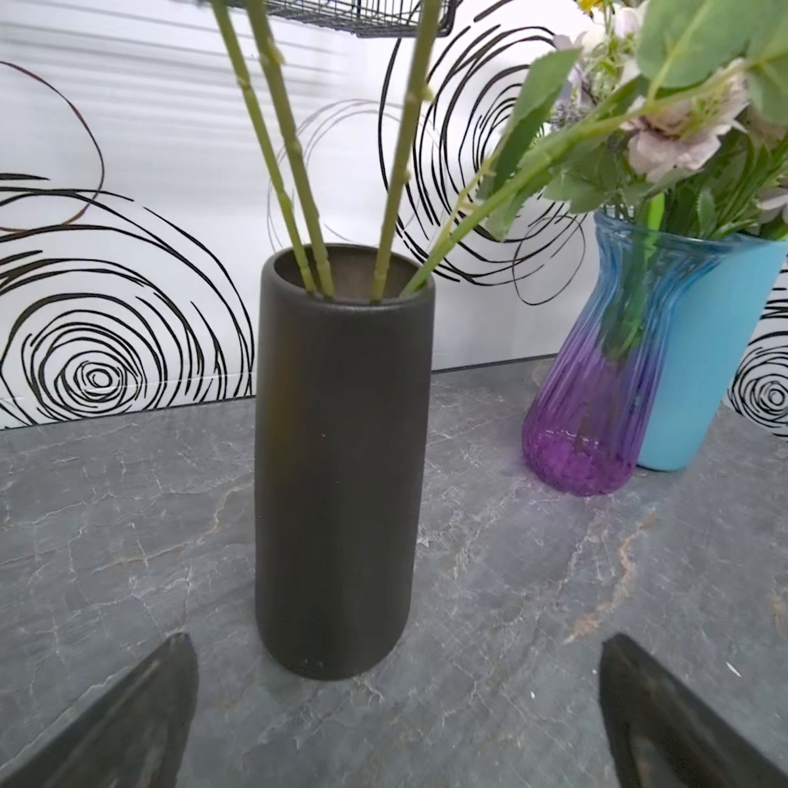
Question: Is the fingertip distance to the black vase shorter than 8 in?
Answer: yes

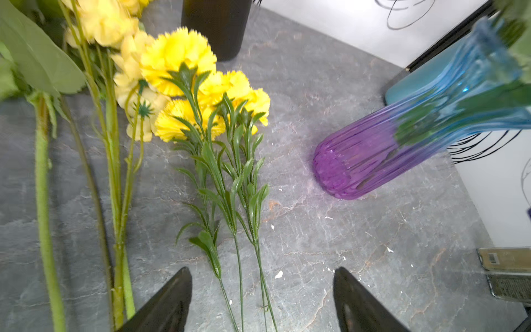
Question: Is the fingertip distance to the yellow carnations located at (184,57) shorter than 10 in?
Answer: yes

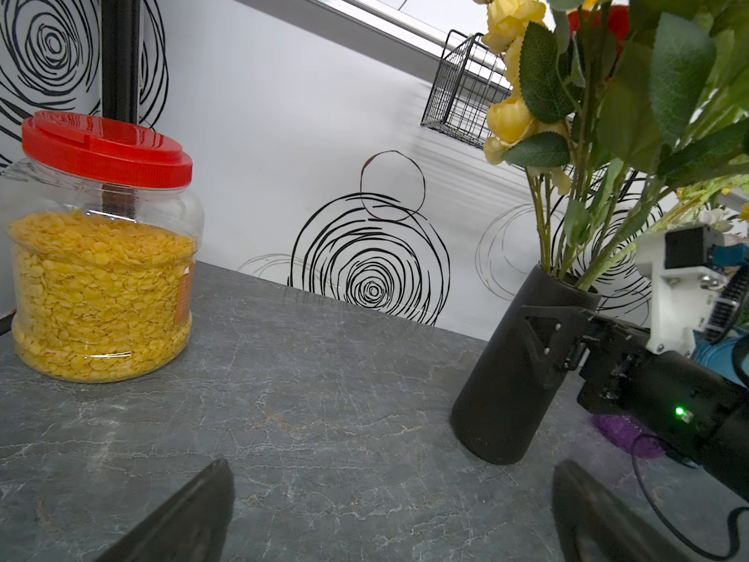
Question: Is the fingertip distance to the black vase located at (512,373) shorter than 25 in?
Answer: yes

